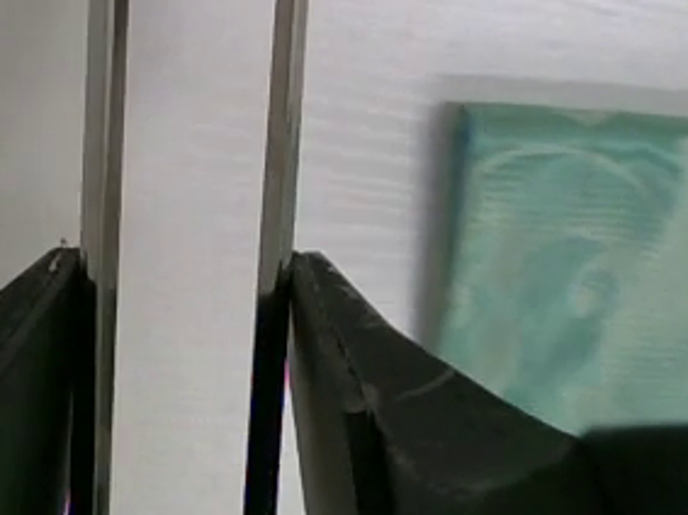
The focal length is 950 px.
Relative to the camera, the spot at pixel x=587, y=280 sits at a depth of 24 cm.
From the viewpoint of this photo, the spot at pixel x=660, y=74 is 24 cm away.
From where the picture was taken, the spot at pixel x=647, y=346 is about 25 cm away.
The segment joining the spot at pixel x=660, y=74 and the spot at pixel x=492, y=426 has a length of 18 cm.
